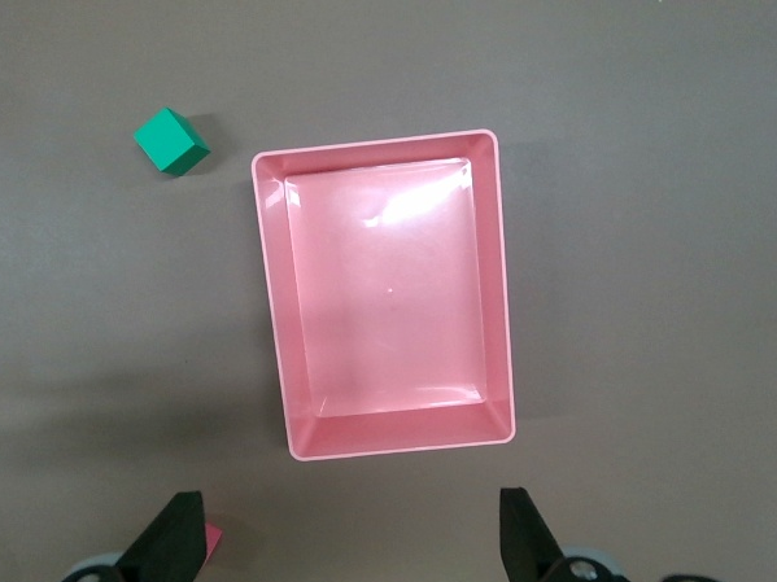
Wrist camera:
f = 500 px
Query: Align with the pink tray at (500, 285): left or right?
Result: right
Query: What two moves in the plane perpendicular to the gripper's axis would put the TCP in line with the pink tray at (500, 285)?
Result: right: 5.2in; up: 1.8in
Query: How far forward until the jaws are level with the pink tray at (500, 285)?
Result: approx. 14.2in
